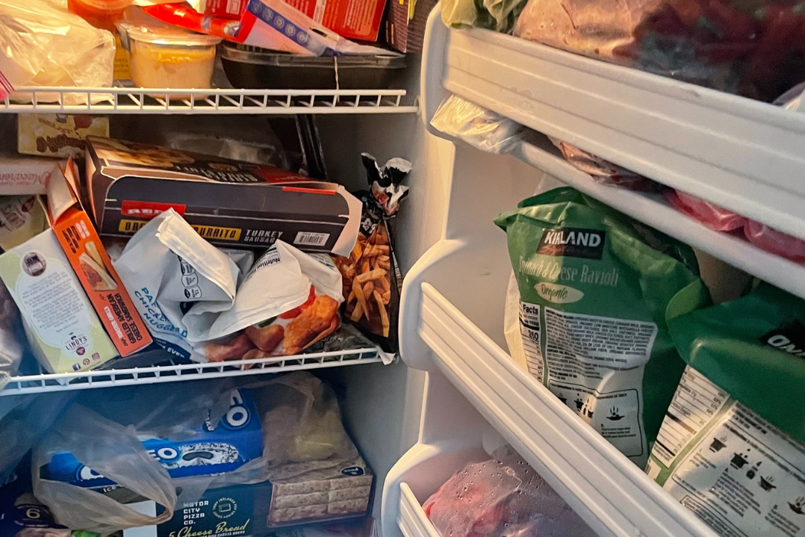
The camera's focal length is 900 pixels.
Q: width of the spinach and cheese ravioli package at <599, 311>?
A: Roughly 16.8 cm
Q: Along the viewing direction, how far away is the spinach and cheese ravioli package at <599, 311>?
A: Roughly 76.6 cm
